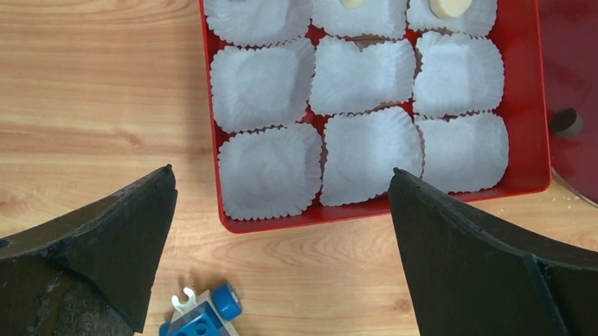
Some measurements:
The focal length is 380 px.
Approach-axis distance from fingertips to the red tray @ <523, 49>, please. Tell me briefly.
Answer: The gripper's remaining advance to be level with the red tray @ <523, 49> is 0.157m.
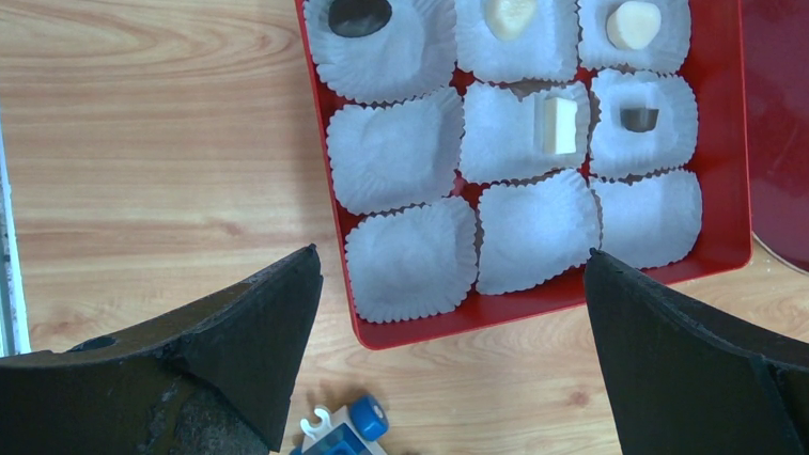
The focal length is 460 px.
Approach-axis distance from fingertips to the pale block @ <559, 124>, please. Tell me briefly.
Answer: The gripper's remaining advance to be level with the pale block @ <559, 124> is 0.142m.
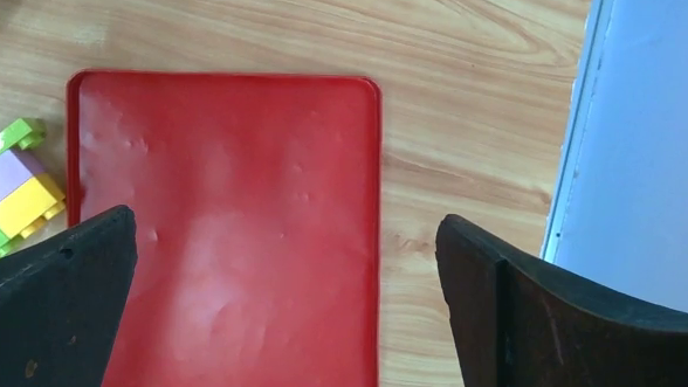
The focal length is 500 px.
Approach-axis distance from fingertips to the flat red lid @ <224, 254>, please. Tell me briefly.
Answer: The gripper's remaining advance to be level with the flat red lid @ <224, 254> is 0.081m.
